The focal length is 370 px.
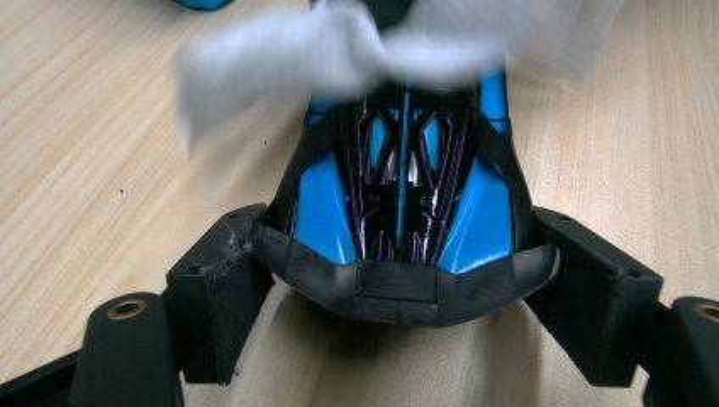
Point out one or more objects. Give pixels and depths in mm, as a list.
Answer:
- wipe (339, 44): 82 mm

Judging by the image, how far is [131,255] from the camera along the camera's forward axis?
0.121m

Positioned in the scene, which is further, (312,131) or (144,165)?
(144,165)

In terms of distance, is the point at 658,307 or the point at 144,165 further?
the point at 144,165

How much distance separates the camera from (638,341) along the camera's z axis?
0.211 ft

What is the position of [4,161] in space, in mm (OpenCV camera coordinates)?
(-142, -17, 146)

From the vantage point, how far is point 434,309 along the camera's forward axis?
0.217 feet

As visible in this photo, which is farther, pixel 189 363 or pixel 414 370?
pixel 414 370

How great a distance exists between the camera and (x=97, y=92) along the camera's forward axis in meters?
0.163

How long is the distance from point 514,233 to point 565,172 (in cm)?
6.6

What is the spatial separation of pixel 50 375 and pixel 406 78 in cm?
8.7

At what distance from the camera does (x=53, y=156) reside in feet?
0.477

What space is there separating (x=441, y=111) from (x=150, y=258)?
10.2 centimetres

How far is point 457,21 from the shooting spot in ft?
0.284

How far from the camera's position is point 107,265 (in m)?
0.120

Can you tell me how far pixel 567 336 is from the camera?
0.075 meters

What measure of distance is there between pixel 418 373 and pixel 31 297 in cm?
12.2

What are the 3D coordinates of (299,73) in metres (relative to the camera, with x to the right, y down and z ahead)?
(-0.016, -0.034, 0.096)
